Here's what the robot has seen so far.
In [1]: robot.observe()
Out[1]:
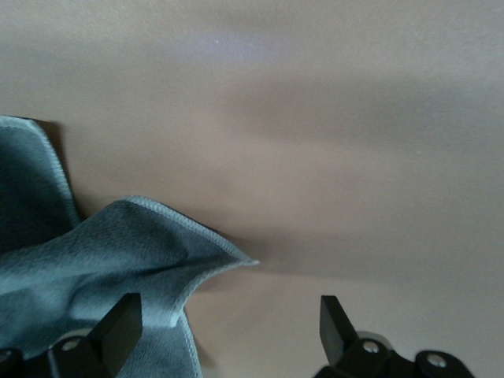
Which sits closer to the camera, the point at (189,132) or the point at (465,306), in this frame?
the point at (189,132)
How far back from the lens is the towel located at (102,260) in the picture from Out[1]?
about 6.8 inches
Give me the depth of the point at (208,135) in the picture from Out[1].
about 6.9 inches
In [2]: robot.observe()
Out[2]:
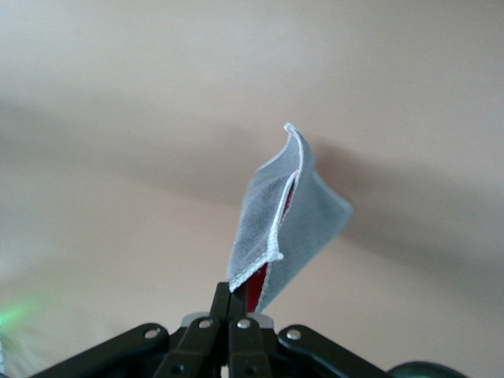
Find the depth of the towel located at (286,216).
about 7.1 inches
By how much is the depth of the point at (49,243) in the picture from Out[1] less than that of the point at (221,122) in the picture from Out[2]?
11.3 inches
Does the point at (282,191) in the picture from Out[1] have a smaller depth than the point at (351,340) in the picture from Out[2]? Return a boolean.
true
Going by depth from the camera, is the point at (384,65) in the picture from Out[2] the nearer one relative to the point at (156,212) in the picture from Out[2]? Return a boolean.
true
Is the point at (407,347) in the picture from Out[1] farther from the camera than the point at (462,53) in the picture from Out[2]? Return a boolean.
false
